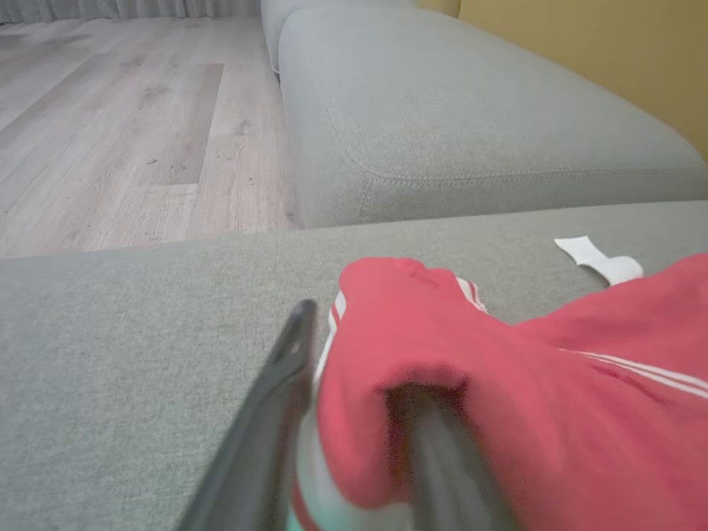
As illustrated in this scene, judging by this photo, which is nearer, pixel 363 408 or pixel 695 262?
pixel 363 408

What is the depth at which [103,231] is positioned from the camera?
32.90 inches

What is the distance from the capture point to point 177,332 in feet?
0.594

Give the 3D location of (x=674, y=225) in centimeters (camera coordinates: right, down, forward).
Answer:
(26.4, -3.3, 29.5)

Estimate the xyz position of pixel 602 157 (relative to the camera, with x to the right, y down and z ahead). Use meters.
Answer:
(0.314, -0.136, 0.459)

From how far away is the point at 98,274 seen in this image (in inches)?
8.54

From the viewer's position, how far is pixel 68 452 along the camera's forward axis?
13.3 cm

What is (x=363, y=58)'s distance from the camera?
2.206 ft

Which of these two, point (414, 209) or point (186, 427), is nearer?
point (186, 427)

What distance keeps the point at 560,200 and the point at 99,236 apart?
3.041 ft

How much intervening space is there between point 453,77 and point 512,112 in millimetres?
137

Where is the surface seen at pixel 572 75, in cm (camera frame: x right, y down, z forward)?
(42.2, -36.7, 70.4)

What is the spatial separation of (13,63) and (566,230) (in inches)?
105.37

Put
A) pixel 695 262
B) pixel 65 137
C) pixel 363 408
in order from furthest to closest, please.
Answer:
pixel 65 137 → pixel 695 262 → pixel 363 408

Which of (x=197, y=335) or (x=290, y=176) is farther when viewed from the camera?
(x=290, y=176)

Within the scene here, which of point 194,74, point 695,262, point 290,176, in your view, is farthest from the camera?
point 194,74

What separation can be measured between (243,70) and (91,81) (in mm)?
682

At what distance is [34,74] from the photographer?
1663 millimetres

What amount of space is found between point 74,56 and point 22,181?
1.419 m

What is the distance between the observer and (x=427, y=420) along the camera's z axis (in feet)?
0.223

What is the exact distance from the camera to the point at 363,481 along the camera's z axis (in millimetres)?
67

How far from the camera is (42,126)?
1.235 meters

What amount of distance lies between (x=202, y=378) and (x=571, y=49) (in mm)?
995
